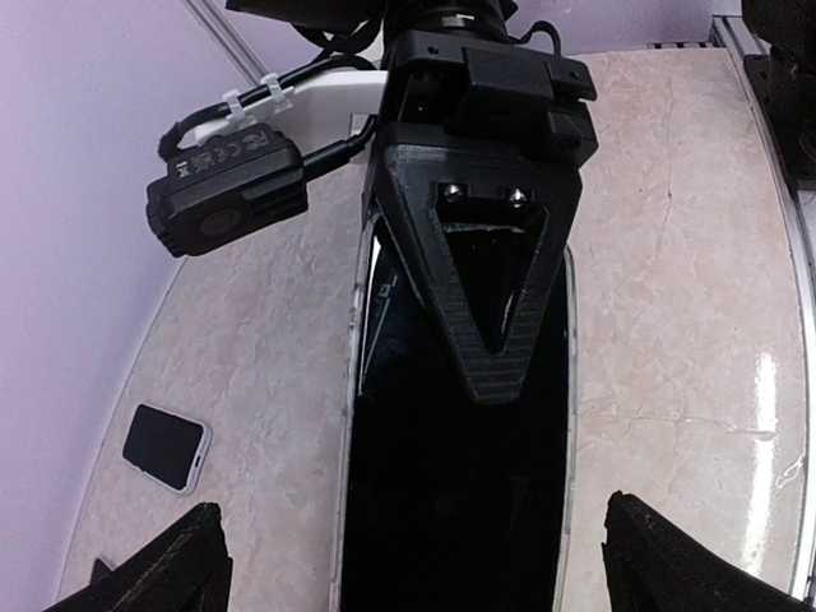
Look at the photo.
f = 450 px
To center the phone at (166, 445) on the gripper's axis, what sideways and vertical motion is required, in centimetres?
25.3 to the left and 22.2 down
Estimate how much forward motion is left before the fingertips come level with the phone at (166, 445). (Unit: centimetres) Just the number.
24.2
